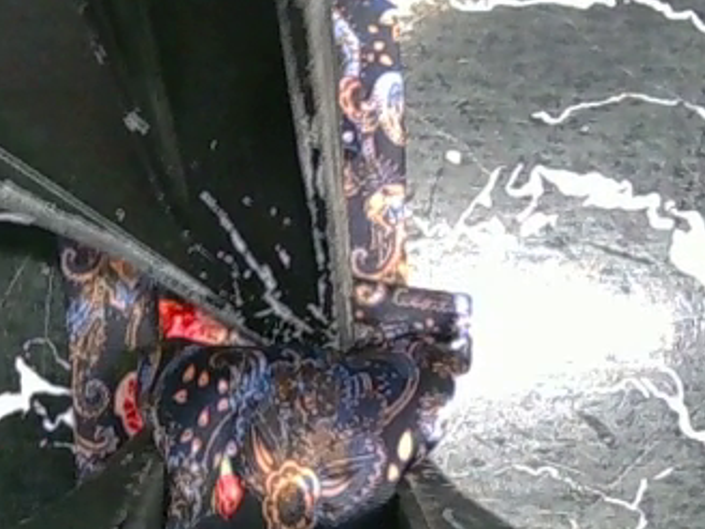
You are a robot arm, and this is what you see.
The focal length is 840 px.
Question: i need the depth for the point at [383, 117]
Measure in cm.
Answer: Around 16.3 cm.

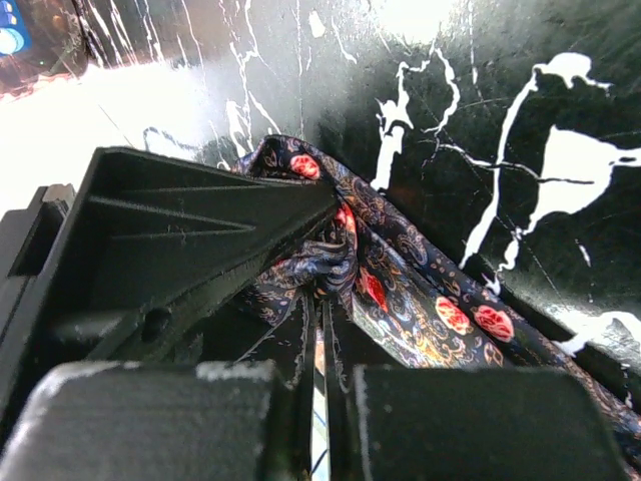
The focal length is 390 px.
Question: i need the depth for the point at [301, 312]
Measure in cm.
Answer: Around 11.5 cm.

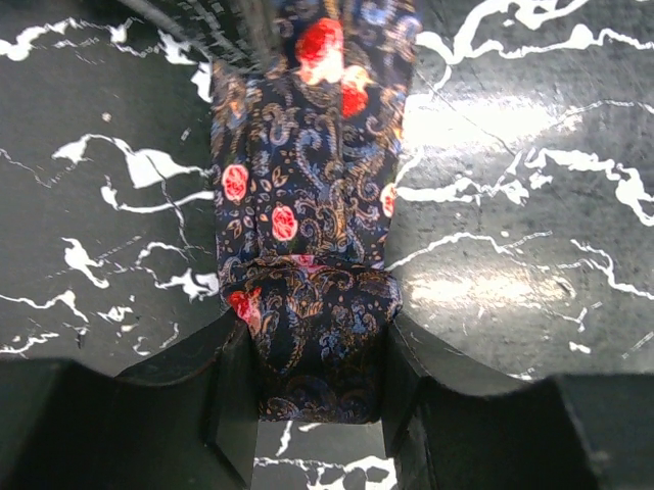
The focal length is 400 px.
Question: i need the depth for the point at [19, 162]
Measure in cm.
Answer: Around 14.9 cm.

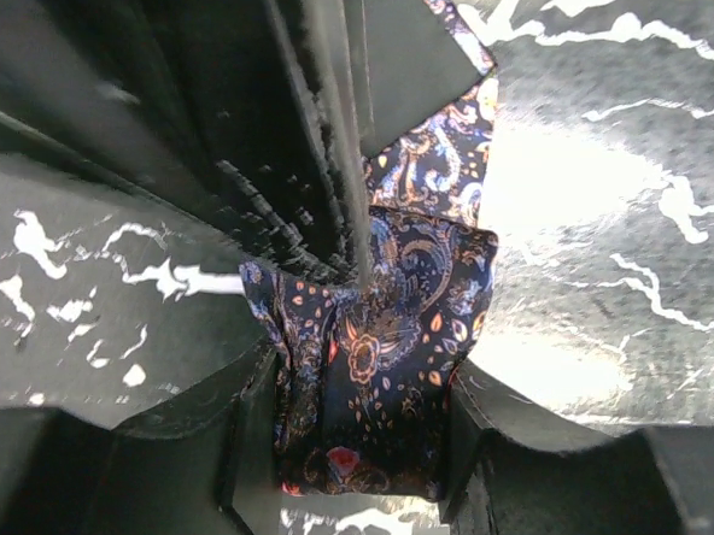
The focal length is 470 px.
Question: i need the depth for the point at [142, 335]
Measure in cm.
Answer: Around 15.9 cm.

